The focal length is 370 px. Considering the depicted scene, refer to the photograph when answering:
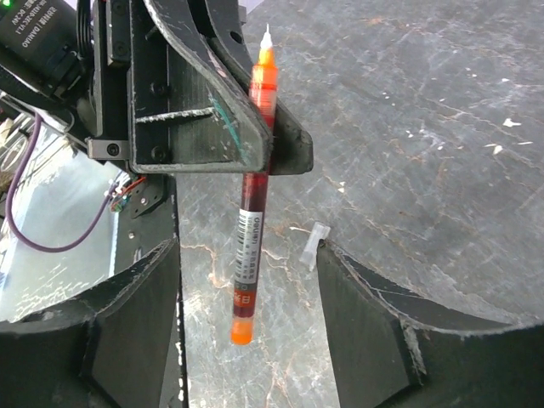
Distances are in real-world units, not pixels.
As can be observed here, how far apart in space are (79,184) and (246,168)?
0.716m

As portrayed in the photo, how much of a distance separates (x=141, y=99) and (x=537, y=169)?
0.269m

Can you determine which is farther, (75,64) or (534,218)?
(534,218)

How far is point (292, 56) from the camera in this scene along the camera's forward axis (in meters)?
0.514

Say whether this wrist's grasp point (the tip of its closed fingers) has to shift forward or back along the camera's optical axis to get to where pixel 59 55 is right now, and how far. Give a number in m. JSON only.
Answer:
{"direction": "forward", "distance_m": 0.060}

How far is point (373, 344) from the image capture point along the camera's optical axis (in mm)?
81

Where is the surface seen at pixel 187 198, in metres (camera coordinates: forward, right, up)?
(0.492, -0.115, 0.007)

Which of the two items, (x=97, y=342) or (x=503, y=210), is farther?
(x=503, y=210)

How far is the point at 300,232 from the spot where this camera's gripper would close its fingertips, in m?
0.213

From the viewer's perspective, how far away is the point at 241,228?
137 mm

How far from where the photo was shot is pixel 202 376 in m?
0.339

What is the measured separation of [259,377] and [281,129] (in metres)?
0.248

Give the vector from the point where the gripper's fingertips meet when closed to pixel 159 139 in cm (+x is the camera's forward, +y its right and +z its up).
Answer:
(1.9, -4.3, 4.7)

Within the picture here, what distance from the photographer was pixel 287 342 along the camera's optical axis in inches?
12.17

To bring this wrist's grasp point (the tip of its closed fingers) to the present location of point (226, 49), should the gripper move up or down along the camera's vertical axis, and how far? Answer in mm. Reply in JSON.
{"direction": "up", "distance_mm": 83}

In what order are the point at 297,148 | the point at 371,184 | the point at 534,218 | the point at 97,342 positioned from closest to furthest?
the point at 97,342 < the point at 297,148 < the point at 534,218 < the point at 371,184

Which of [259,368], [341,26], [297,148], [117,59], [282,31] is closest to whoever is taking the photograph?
[297,148]

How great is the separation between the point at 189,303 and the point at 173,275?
0.922 ft

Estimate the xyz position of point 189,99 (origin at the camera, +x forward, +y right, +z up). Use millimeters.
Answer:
(153, -35, 44)

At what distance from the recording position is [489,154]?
0.961 ft

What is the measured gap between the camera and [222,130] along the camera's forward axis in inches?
5.32

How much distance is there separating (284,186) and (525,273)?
22.7 centimetres

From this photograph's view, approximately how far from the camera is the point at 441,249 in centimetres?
27.8

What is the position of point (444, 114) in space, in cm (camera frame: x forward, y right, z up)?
(33.2, 15.2, 7.9)

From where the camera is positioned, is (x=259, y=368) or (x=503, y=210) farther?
(x=259, y=368)

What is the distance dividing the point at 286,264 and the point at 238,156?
23.4 cm

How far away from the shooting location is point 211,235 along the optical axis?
1.405 feet
